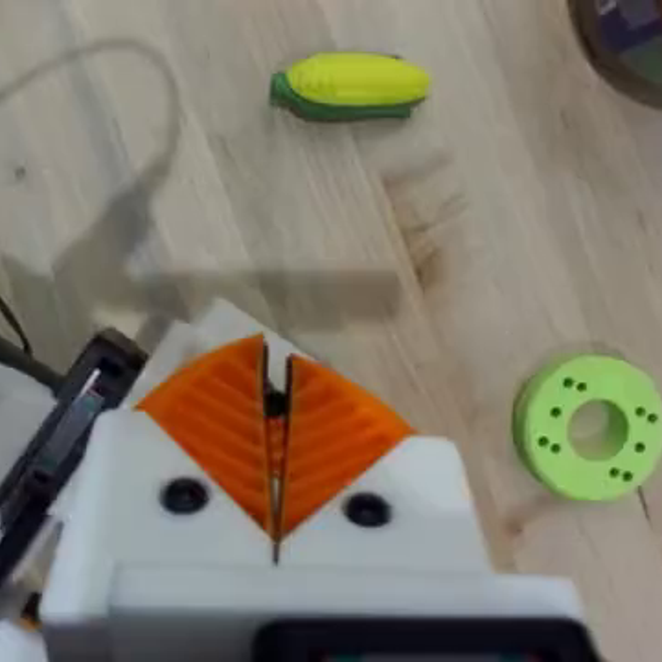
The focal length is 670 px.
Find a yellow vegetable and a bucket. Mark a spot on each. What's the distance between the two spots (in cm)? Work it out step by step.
Yellow vegetable: at (350, 83), depth ≈ 37.0 cm
Bucket: at (646, 67), depth ≈ 37.6 cm
Offset across the image ≈ 16.7 cm
Depth offset = 37.6 − 37.0 = 0.6 cm
Total distance = √(offset across the image² + depth offset²) = √(16.7² + 0.6²) = 16.7 cm
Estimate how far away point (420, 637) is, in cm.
9.0
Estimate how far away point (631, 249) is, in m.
0.420
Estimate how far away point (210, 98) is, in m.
0.396
